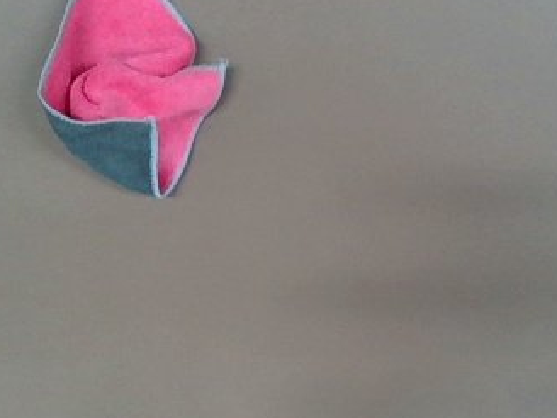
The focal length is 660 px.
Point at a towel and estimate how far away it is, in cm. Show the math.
Position in the image: (128, 99)
Opposite edges: (88, 165), (167, 0)
Size in pixels = sqrt((167 - 88)^2 + (165 - 0)^2) = 183 px
Actual size ≈ 15.0 cm
Distance from the camera = focal length * actual size / size in pixels = 660 * 15.0 / 183 = 54.1 cm
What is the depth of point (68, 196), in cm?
58.2
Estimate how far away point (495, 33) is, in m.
0.559
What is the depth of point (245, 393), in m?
0.662
